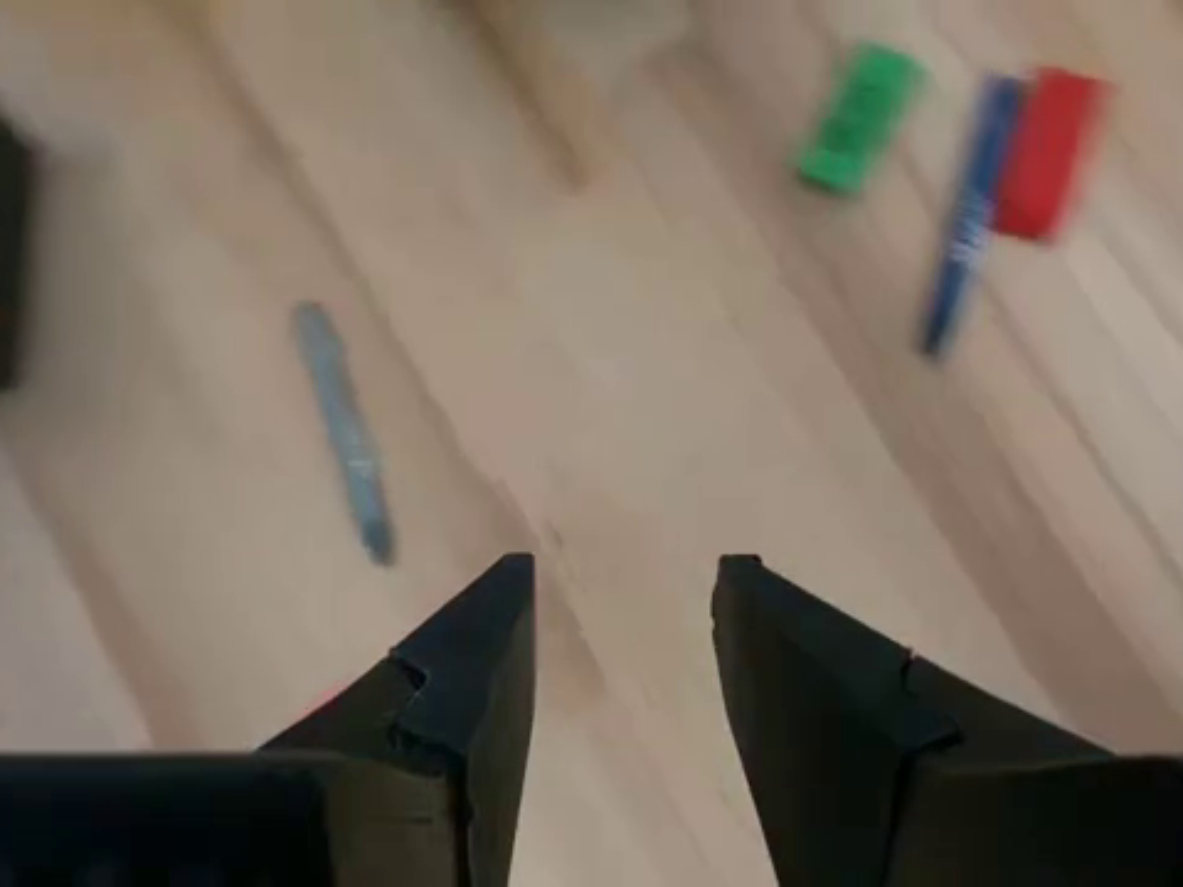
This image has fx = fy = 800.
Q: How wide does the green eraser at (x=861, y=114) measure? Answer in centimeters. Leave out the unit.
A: 2.3
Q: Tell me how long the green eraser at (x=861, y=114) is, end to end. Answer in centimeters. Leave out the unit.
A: 5.0
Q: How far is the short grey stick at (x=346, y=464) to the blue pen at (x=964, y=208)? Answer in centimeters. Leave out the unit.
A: 20.8
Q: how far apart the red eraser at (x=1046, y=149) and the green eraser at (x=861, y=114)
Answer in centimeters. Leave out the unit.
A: 5.5
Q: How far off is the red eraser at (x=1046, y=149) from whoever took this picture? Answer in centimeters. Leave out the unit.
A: 23.8
